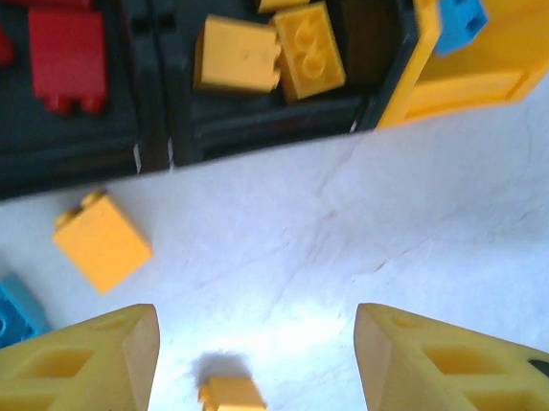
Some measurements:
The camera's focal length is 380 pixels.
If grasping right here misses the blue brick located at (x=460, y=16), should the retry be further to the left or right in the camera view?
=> right
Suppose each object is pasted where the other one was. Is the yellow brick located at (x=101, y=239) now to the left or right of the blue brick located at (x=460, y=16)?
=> right
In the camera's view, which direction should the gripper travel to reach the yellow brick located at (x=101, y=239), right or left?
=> left
